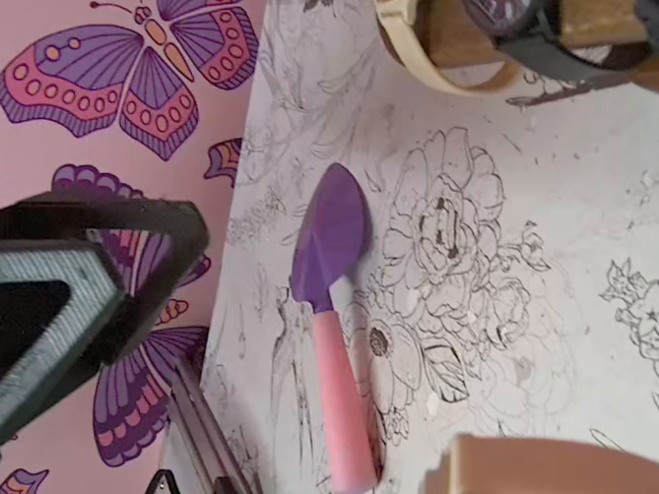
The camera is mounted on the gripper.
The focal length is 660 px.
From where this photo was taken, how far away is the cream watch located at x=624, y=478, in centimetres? About 8.4 centimetres.
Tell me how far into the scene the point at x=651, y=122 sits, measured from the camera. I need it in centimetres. Maybe 23.4 centimetres.
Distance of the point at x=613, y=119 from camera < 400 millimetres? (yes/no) Yes
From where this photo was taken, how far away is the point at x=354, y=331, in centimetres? About 42.9 centimetres from the camera.
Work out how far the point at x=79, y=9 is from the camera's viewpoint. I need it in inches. 26.8 inches.
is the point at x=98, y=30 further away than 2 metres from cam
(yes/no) No
